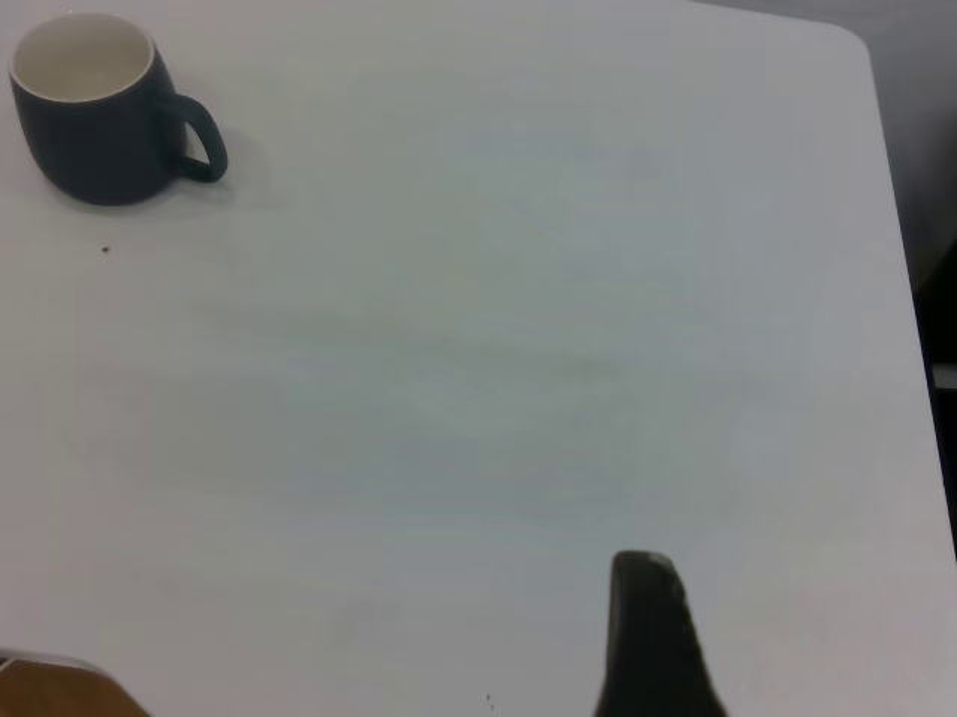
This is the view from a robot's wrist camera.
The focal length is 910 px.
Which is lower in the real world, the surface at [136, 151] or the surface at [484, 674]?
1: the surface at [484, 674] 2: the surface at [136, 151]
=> 1
